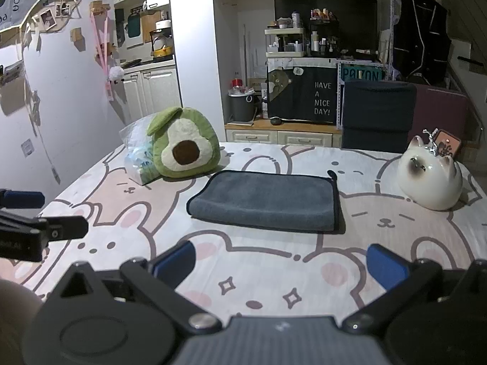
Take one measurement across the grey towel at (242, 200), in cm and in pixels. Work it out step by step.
True size: about 30.0 cm
Edge pixels: (189, 200), (338, 201)
Size in pixels = sqrt((338 - 189)^2 + (201 - 200)^2) = 149 px
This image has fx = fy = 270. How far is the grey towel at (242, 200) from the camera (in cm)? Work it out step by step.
Distance from the camera = focal length * true size / size in pixels = 270 * 30.0 / 149 = 54.4 cm
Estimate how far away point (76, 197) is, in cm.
58.5
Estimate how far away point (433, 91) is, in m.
1.610
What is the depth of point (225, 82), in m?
2.261
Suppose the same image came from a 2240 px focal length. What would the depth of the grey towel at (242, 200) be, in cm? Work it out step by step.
Distance from the camera = focal length * true size / size in pixels = 2240 * 30.0 / 149 = 451.0 cm
